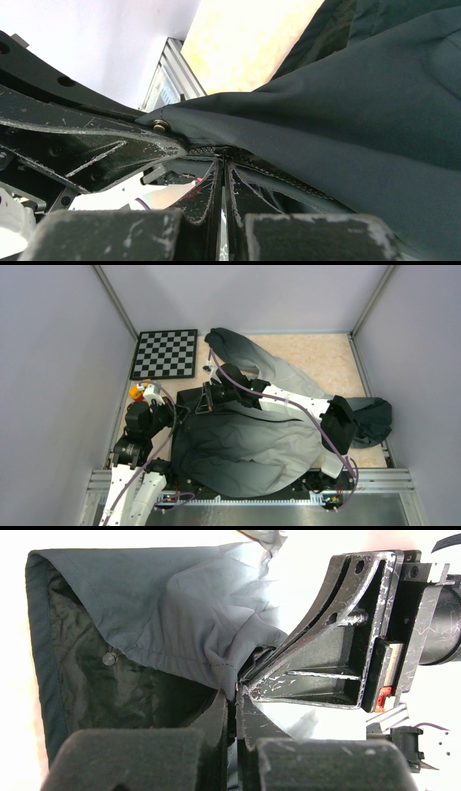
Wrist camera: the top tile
<question>How far do I shift left or right to line up with the dark zipper located at (289,177)?</question>
<answer>0.040 m to the right.</answer>
